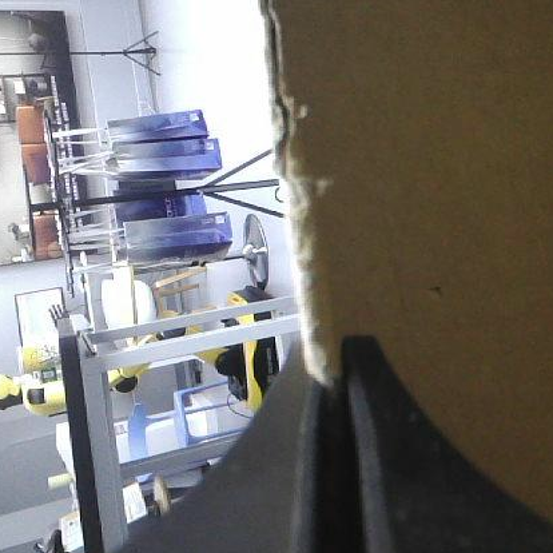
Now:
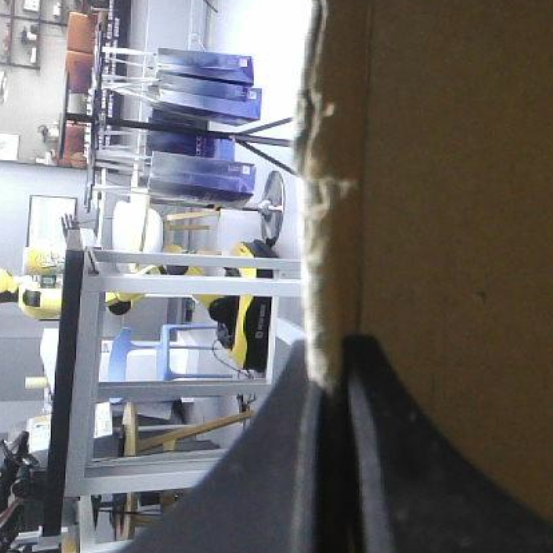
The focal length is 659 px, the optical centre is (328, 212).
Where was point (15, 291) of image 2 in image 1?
[18, 393]
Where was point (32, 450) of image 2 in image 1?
[69, 549]
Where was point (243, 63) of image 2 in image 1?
[194, 117]
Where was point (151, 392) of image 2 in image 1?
[176, 461]
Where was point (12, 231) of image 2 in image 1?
[3, 335]
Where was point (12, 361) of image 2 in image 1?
[31, 464]
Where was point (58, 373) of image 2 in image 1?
[76, 465]
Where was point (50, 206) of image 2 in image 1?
[36, 301]
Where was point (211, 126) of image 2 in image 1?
[178, 185]
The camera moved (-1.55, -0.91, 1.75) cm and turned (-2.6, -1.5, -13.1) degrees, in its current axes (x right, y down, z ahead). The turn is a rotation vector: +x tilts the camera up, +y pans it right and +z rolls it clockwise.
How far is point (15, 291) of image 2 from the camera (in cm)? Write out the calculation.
Match in image 1: (18, 393)
Lens distortion: small
Corrected for the turn = (18, 393) rotated by (2.6, 1.5, 13.1) degrees = (13, 288)
Shift in y = 288 - 291 = -3 px, too small to triangulate
Estimated depth ≈ 327.3 cm
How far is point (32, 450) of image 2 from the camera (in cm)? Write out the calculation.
Match in image 1: (69, 549)
Lens distortion: small
Corrected for the turn = (69, 549) rotated by (2.6, 1.5, 13.1) degrees = (30, 446)
Shift in y = 446 - 450 = -4 px, too small to triangulate
Estimated depth ≈ 222.4 cm
